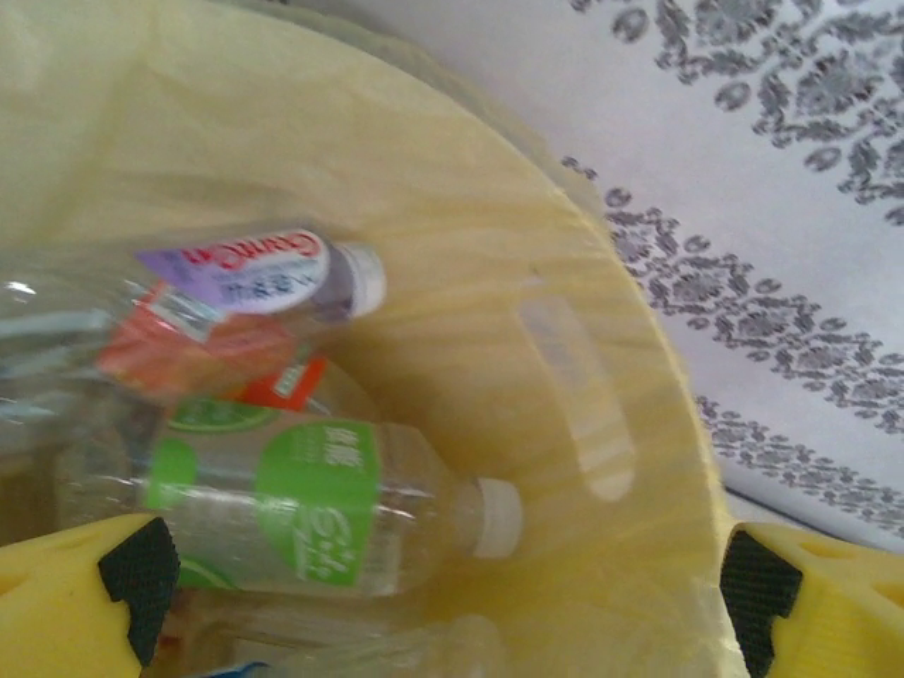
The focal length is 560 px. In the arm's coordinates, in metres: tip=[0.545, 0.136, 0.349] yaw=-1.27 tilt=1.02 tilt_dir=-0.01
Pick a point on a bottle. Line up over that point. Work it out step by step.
Bottle: pixel (277, 502)
Going straight down, the gripper lands at: (289, 591)
Gap right in the picture ≈ -0.012 m
Gap up in the picture ≈ 0.026 m
Picture right, in the arm's axes = (cos(yaw), sin(yaw)) = (cos(-1.27), sin(-1.27)) = (0.296, -0.955)
Picture up, in the arm's axes = (-sin(yaw), cos(yaw)) = (0.955, 0.296)
Move = gap right · picture right + gap up · picture up = -0.012 · (0.296, -0.955) + 0.026 · (0.955, 0.296) = (0.021, 0.019) m
Goal = tip + move = (0.545, 0.136) + (0.021, 0.019) = (0.566, 0.155) m
Length of the move = √(0.021² + 0.019²) = 0.028 m
Already lined up (within 0.02 m)? 0.028 ≥ 0.02, so no
